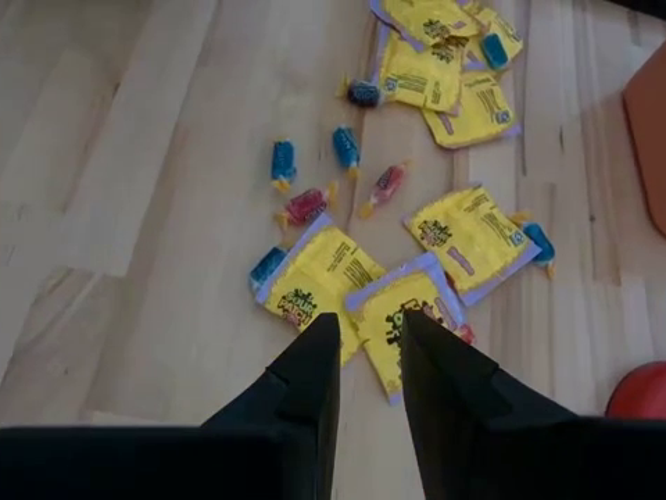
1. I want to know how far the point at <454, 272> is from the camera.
32.5 cm or so.
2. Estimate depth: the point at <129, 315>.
Approximately 27.0 cm.
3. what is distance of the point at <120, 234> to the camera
Its depth is about 28.5 cm.
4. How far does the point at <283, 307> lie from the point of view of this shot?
Depth: 28.1 cm.
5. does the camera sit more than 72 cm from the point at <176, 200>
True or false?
False
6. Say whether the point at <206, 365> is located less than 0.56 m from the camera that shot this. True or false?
True
